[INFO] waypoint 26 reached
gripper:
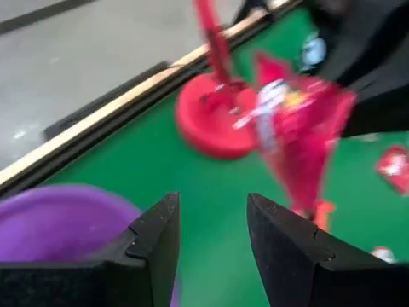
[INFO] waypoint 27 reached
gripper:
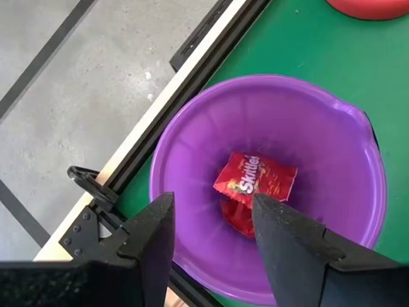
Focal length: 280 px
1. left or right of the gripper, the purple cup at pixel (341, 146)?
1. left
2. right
2.
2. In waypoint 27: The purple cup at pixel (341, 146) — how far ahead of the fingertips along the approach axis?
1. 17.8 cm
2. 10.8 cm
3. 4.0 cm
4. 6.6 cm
2.
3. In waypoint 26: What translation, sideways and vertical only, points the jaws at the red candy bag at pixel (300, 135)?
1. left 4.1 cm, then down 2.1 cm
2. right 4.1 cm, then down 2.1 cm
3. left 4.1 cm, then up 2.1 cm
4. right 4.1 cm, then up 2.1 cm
4.
